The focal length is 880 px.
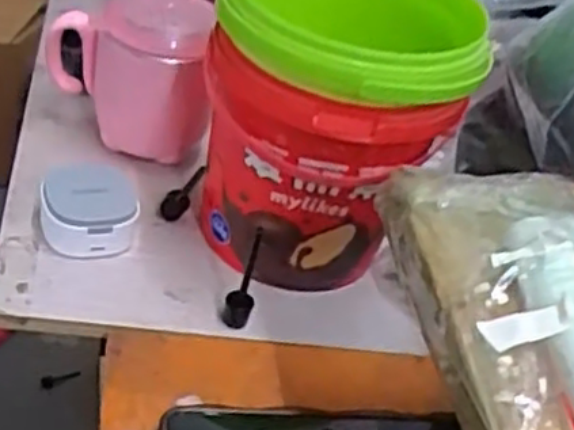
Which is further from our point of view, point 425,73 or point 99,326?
point 99,326

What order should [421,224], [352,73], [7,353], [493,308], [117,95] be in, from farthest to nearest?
1. [7,353]
2. [117,95]
3. [352,73]
4. [421,224]
5. [493,308]

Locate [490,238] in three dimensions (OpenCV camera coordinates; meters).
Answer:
(0.071, 0.008, 0.328)

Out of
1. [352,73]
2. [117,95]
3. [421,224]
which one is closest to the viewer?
[421,224]

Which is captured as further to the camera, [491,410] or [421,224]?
[421,224]

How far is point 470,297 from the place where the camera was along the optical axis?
0.307 metres

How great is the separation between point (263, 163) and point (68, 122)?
191 millimetres

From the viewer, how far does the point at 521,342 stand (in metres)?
0.290

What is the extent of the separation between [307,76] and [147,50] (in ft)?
0.448

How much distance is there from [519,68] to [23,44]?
1.243 m

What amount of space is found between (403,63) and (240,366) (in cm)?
16.5

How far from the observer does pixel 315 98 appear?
0.411m

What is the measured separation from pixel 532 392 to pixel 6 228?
31.1 cm

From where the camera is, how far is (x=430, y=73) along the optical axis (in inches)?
16.07

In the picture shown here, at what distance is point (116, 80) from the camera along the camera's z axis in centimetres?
52.8

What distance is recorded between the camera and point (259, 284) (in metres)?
0.487

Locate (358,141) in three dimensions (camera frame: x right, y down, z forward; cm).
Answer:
(3.3, -3.4, 42.4)

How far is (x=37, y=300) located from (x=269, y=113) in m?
0.154

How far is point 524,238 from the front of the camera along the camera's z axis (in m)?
0.319

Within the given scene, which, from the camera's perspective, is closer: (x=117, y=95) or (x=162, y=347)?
(x=162, y=347)

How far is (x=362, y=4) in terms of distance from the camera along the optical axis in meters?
0.498

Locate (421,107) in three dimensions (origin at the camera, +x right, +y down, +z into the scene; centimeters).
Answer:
(6.1, -4.9, 42.2)

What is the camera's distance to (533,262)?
311 mm
